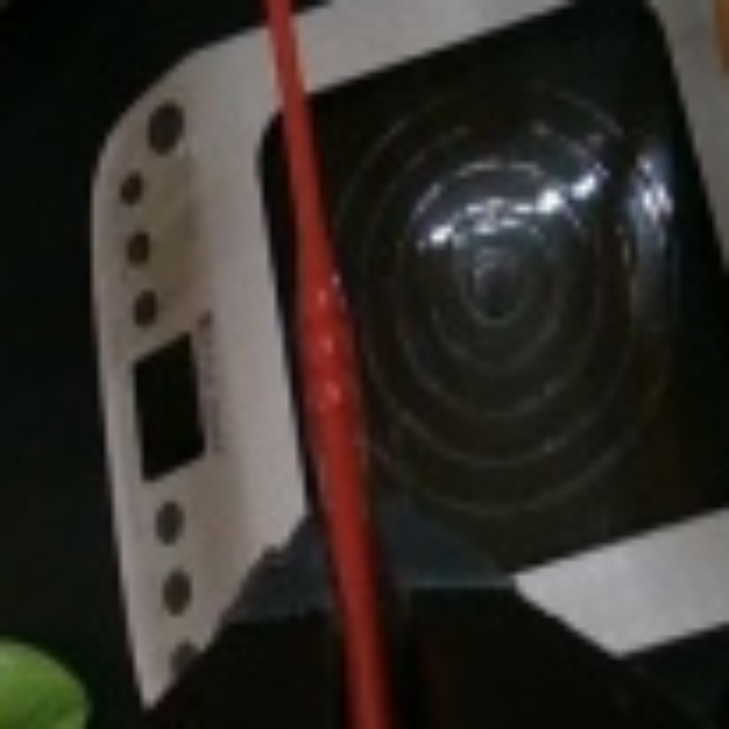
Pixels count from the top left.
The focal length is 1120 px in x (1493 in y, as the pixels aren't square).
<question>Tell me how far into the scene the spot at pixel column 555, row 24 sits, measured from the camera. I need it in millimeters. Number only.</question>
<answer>336</answer>
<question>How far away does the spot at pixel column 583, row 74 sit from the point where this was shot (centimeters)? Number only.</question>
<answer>33.0</answer>
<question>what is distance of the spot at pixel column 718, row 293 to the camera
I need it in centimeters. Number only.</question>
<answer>30.4</answer>
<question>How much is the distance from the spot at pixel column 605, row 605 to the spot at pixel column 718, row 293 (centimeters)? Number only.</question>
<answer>7.3</answer>
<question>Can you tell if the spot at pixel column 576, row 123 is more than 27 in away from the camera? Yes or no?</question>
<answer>no</answer>
